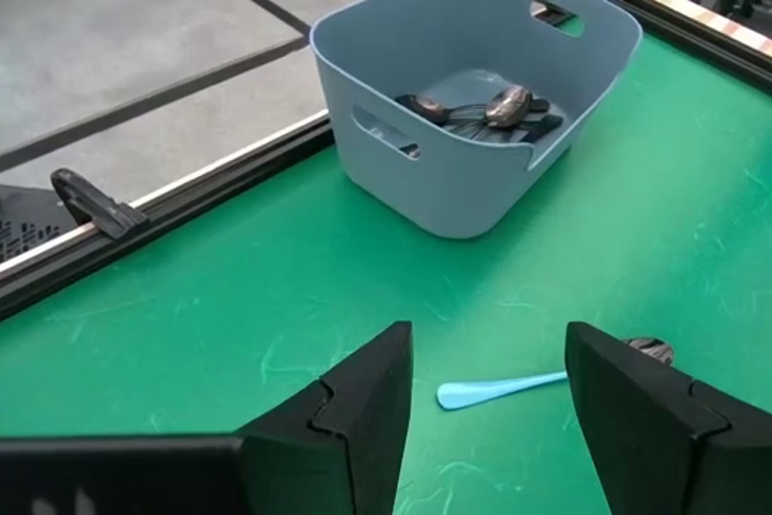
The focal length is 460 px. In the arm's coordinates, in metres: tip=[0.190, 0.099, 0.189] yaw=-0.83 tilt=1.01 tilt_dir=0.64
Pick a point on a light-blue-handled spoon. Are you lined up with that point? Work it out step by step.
Light-blue-handled spoon: at (461, 395)
Going straight down, the gripper lands at: (412, 501)
Error right in the image ≈ 0.029 m
Error up in the image ≈ 0.063 m
Image right, in the arm's axes = (cos(yaw), sin(yaw)) = (cos(-0.83), sin(-0.83)) = (0.675, -0.738)
Image up, in the arm's axes = (-sin(yaw), cos(yaw)) = (0.738, 0.675)
Move = error right · image right + error up · image up = 0.029 · (0.675, -0.738) + 0.063 · (0.738, 0.675) = (0.066, 0.021) m
Goal = tip + move = (0.190, 0.099) + (0.066, 0.021) = (0.256, 0.120) m
Length of the move = √(0.066² + 0.021²) = 0.069 m
Lined up (within 0.02 m)? 0.069 ≥ 0.02, so no
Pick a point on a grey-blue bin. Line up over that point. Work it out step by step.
Grey-blue bin: at (441, 49)
Going straight down, the gripper lands at: (412, 501)
Error right in the image ≈ 0.005 m
Error up in the image ≈ 0.404 m
Image right, in the arm's axes = (cos(yaw), sin(yaw)) = (cos(-0.83), sin(-0.83)) = (0.675, -0.738)
Image up, in the arm's axes = (-sin(yaw), cos(yaw)) = (0.738, 0.675)
Move = error right · image right + error up · image up = 0.005 · (0.675, -0.738) + 0.404 · (0.738, 0.675) = (0.302, 0.269) m
Goal = tip + move = (0.190, 0.099) + (0.302, 0.269) = (0.492, 0.368) m
Length of the move = √(0.302² + 0.269²) = 0.404 m
Lined up already (within 0.02 m)? 0.404 ≥ 0.02, so no
